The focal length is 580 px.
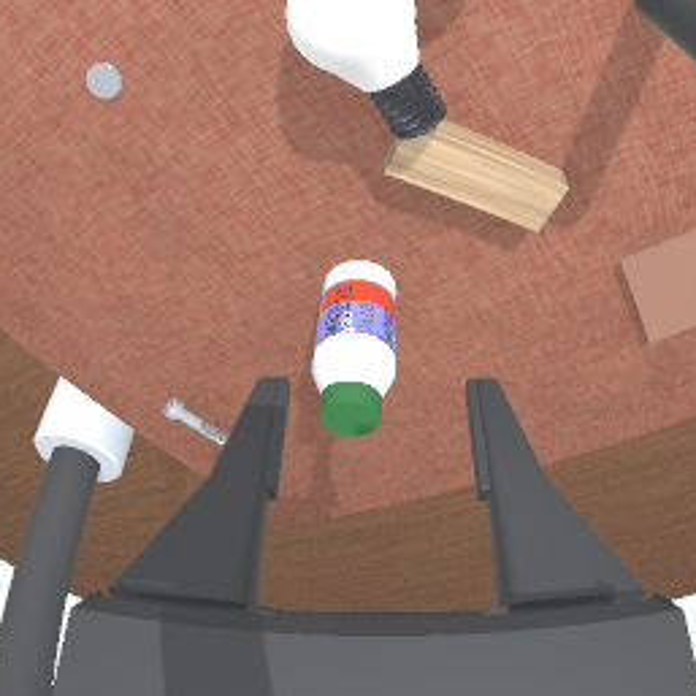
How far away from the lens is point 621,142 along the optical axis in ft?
0.82

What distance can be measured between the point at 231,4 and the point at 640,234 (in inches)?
9.57

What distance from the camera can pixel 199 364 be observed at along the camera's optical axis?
405 mm

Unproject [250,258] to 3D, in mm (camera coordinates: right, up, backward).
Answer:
(-56, 51, -327)

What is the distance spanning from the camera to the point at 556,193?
10.17 inches

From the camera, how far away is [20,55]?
233 millimetres

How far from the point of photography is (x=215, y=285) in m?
0.35

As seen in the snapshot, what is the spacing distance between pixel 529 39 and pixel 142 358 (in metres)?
0.33

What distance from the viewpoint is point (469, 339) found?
1.203 feet

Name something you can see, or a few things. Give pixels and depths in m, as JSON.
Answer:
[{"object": "coin", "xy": [104, 79], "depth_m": 0.243}, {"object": "bottle", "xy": [356, 348], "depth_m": 0.281}, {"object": "block", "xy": [480, 174], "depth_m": 0.255}, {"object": "bulb", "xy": [366, 36], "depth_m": 0.181}, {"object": "tile", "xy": [691, 277], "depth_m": 0.304}]

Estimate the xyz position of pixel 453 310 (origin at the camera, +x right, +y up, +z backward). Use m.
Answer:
(0.064, 0.023, -0.347)

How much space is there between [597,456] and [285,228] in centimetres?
196.5

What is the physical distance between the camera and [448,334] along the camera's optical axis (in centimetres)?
36.4

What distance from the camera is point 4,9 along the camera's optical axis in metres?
0.21
